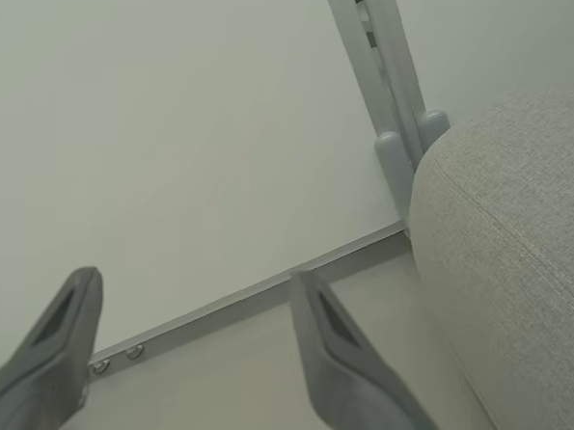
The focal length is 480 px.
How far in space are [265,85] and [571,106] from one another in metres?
0.382

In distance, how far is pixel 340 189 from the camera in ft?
2.521

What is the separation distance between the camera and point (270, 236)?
78.5 cm

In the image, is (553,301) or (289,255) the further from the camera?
(289,255)

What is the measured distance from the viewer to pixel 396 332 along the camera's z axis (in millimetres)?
726

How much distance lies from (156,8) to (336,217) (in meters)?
0.409

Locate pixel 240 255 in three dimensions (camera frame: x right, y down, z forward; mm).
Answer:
(-76, 67, 791)

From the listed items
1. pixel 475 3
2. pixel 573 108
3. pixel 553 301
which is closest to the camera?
pixel 553 301

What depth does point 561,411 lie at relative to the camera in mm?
283

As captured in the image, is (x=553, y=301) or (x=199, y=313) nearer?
(x=553, y=301)

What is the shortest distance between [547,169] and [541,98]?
92mm

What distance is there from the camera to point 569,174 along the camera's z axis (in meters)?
0.339

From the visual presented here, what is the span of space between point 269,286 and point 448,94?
0.393 metres

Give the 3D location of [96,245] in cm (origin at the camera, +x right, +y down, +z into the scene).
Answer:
(-30.7, 4.9, 73.2)

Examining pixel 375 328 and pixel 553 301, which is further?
pixel 375 328

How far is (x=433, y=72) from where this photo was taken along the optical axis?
2.332 feet

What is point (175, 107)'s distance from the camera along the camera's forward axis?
0.663 m

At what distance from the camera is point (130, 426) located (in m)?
0.753

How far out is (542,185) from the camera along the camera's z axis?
1.143ft

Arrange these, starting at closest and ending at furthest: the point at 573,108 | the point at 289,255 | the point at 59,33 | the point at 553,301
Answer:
the point at 553,301, the point at 573,108, the point at 59,33, the point at 289,255

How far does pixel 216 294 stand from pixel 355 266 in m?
0.245

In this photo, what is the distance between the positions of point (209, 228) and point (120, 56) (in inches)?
11.55

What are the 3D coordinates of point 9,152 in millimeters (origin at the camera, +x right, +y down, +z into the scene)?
(-406, -95, 639)
